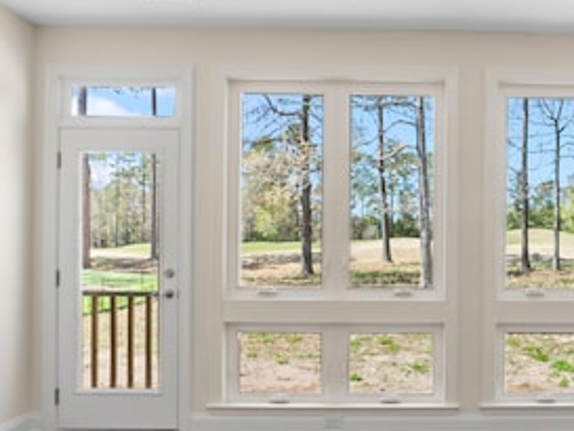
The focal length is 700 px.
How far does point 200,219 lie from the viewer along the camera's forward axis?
496cm

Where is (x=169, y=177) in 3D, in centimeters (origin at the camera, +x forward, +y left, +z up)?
(500, 76, 24)

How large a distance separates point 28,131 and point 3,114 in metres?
0.28

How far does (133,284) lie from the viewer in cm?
504

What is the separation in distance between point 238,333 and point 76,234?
4.19 ft

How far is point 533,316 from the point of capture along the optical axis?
4574mm

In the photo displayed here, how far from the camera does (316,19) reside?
4.66 metres

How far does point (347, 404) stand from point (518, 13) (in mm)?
2799

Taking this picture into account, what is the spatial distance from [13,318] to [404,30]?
125 inches

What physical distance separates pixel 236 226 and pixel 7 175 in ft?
4.72

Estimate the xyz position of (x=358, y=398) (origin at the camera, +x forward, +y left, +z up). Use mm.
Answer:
(4764, -498, -1265)

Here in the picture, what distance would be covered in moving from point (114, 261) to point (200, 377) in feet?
3.22

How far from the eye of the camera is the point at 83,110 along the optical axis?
5216mm

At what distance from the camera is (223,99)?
4.97 meters

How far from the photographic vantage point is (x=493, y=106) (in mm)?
4688

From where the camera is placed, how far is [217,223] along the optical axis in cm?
494

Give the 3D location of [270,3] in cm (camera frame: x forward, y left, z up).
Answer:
(441, 7, 127)

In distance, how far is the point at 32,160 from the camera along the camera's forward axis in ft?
17.0
